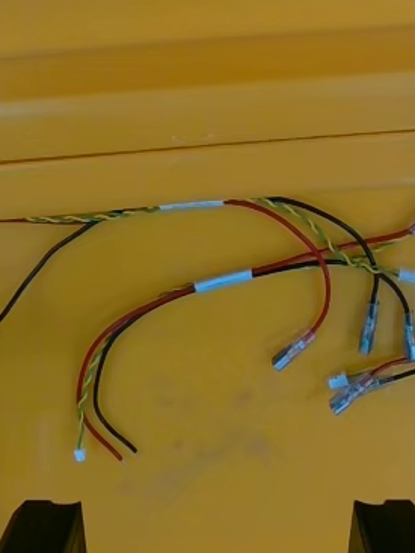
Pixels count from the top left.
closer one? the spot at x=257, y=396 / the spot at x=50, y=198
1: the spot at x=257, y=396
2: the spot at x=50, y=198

2

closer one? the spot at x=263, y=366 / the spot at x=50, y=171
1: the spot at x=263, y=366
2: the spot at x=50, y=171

2

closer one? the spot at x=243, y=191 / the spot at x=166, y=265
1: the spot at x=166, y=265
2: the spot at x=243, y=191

2

